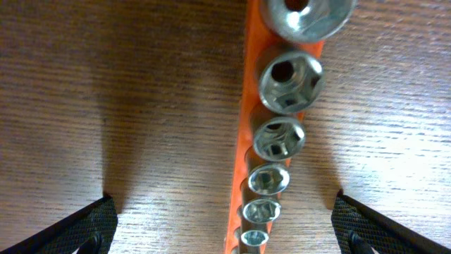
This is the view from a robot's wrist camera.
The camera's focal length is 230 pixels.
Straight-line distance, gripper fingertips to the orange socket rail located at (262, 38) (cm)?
From the fingertips, the distance to the orange socket rail located at (262, 38) comes to 7.0 cm.

